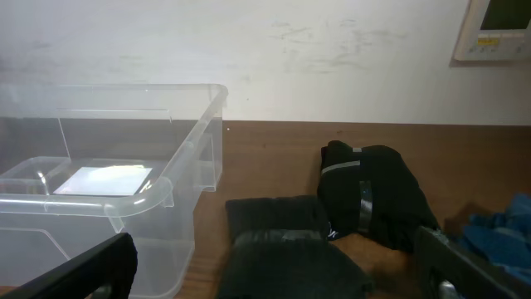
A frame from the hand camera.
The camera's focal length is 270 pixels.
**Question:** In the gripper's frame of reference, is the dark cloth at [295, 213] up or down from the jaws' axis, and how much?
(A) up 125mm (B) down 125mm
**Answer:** B

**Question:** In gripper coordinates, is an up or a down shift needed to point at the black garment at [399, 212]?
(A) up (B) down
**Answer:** B

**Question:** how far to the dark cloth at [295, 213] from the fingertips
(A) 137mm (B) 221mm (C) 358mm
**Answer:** B

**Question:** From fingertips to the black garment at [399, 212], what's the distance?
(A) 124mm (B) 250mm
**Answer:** B

